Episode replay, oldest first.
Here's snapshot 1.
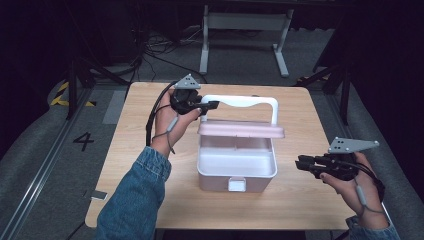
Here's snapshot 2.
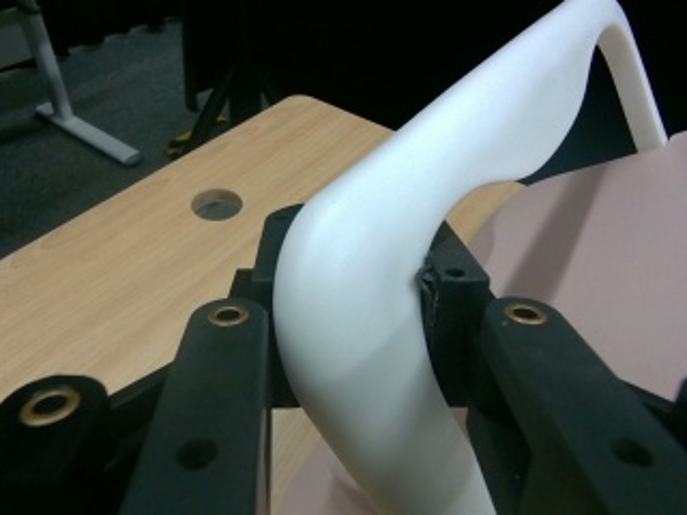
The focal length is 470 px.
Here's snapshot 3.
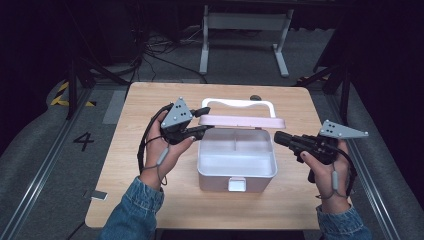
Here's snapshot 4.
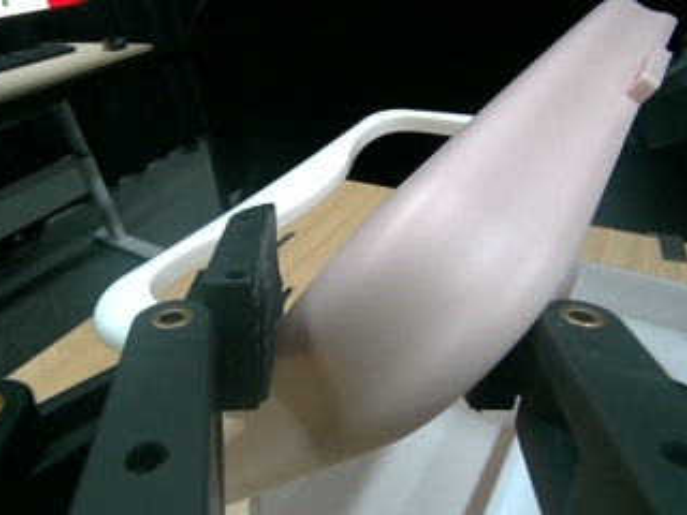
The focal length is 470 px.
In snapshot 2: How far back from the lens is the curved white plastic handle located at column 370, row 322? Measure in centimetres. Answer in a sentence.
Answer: I'd say 8.6 cm.
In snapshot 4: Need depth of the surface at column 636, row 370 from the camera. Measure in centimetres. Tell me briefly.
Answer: Close to 6.4 cm.
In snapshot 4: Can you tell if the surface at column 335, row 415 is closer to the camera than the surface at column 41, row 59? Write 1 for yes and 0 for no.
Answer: 1
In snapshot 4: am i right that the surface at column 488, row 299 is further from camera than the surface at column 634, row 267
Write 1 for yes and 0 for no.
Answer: 0
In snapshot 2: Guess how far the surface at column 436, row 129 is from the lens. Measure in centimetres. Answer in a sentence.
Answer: The camera is 10.1 cm from the surface at column 436, row 129.
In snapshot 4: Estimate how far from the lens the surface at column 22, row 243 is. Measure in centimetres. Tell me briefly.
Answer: Approximately 184.9 cm.
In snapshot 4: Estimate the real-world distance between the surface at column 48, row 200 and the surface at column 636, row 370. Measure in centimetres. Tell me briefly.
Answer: 185.0 cm
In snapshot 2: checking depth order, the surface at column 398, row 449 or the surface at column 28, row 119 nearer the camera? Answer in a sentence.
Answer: The surface at column 398, row 449 sits closer.
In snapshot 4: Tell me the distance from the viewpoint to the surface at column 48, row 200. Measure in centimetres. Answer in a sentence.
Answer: I'd estimate 156.1 cm.
